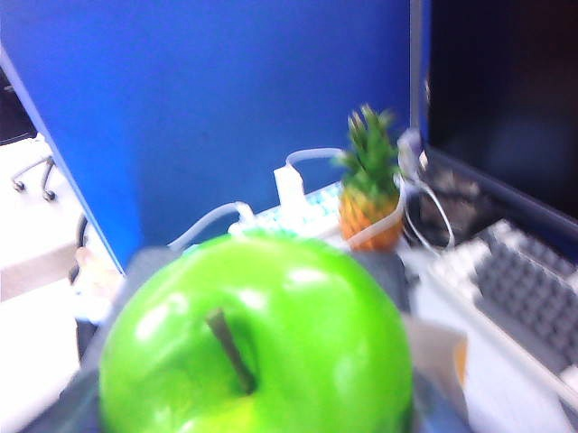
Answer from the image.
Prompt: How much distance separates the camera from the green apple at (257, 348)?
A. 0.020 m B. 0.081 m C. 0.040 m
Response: B

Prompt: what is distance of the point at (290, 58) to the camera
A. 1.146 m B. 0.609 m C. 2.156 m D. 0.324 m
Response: B

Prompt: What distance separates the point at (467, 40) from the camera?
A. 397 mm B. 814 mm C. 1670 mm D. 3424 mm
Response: A

